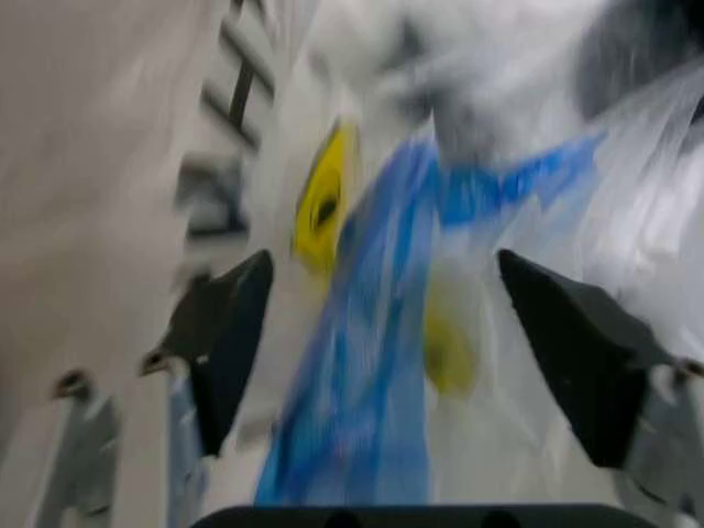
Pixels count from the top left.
* **the spot at (x=458, y=295) distance from viewpoint (inches):** 9
* **the spot at (x=682, y=289) compared to the spot at (x=455, y=26), nearer:** spot at (x=682, y=289)
* **sensor-to-spot at (x=582, y=91) distance (inches):** 8
* **distance from camera to the spot at (x=446, y=376) (inches):** 9
* **the spot at (x=635, y=140) range from camera (inches):** 7
* **distance from camera to the spot at (x=166, y=169) (inches):** 12
* **range the spot at (x=446, y=376) to the spot at (x=682, y=289) (inches):** 5
